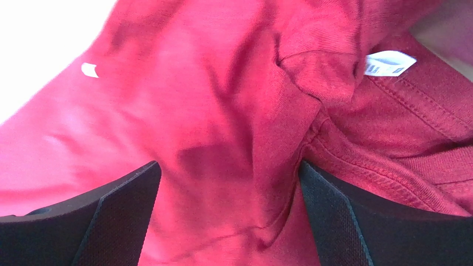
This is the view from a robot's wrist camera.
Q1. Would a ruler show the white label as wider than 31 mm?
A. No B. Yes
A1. A.

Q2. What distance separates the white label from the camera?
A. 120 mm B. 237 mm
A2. A.

